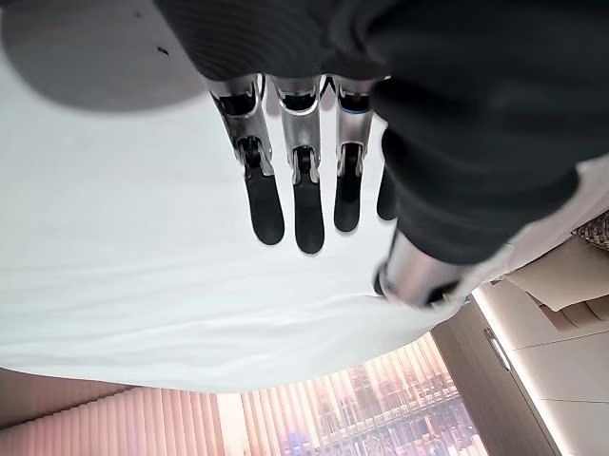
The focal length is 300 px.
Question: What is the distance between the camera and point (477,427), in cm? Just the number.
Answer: 151.4

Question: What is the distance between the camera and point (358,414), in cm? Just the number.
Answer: 155.6

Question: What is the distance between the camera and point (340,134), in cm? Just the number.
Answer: 14.6

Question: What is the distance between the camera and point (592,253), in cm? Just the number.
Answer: 98.2

